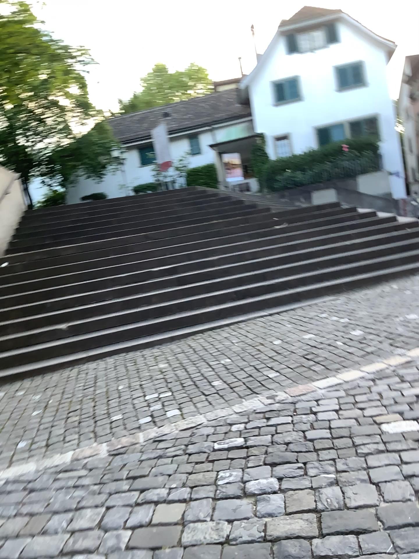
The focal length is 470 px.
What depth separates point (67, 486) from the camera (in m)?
2.71

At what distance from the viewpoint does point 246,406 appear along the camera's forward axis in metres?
3.36

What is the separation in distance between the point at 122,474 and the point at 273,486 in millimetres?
946

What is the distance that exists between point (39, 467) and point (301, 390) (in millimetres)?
1881

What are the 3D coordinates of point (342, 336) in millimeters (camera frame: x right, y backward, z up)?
(1311, -4547, -614)

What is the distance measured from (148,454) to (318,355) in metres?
1.88

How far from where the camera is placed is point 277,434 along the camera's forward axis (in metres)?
2.82

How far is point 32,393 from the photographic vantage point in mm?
4605

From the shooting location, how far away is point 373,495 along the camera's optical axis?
2.05 meters

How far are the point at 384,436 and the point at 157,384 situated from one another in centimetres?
218

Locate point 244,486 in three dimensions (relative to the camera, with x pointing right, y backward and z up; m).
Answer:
(0.18, -2.32, -1.07)

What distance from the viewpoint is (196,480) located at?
2480 millimetres

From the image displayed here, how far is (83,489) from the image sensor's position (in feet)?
8.70

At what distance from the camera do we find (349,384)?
11.1ft

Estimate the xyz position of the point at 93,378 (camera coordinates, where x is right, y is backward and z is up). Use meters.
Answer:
(-1.16, -4.70, -1.05)

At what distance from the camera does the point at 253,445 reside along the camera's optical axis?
108 inches
